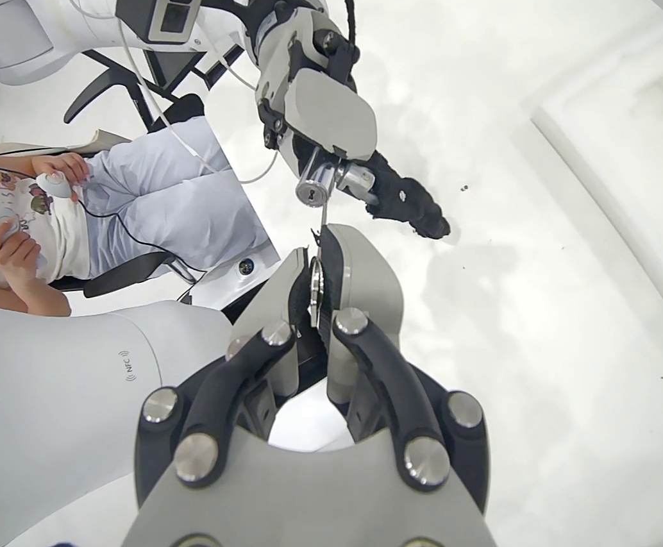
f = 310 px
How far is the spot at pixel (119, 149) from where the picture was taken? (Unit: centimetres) 73.8 centimetres
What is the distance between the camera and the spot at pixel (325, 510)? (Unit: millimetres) 55 millimetres
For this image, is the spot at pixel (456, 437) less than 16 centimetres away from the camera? yep
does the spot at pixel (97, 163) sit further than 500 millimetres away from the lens yep
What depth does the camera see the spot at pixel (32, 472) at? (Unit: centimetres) 25.3 centimetres
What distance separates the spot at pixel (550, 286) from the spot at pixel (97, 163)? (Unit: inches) 39.3 inches
